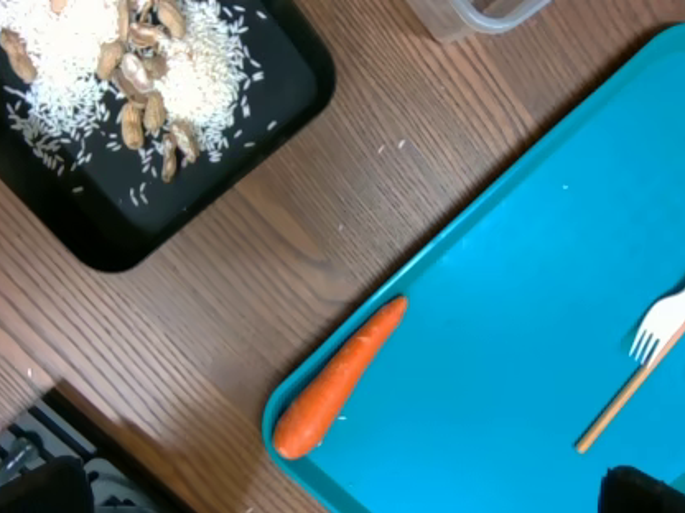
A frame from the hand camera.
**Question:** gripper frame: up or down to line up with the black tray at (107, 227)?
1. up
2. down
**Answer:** 2

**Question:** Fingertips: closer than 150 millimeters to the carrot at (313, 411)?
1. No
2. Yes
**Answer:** 1

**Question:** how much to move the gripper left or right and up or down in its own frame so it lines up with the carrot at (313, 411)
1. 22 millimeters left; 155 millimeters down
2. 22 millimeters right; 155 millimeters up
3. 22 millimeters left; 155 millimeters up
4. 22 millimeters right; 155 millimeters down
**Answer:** 1

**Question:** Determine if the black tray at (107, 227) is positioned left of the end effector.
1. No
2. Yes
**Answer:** 2

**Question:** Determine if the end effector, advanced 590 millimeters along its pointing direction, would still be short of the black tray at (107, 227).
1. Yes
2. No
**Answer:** 2

